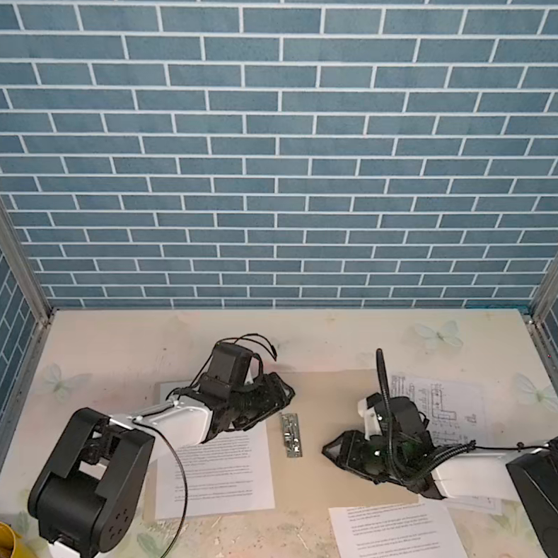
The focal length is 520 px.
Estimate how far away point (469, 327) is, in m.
1.244
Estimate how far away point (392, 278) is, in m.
1.209
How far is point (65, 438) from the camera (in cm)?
54.8
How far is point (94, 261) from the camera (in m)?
1.176
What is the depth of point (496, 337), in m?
1.221
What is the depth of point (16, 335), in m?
1.179
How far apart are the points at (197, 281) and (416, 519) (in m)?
0.699
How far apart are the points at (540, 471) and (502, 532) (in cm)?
43.7
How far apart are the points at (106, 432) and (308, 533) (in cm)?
46.2
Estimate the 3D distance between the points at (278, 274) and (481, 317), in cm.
49.8
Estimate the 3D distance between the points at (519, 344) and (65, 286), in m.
1.071
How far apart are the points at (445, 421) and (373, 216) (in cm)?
44.6
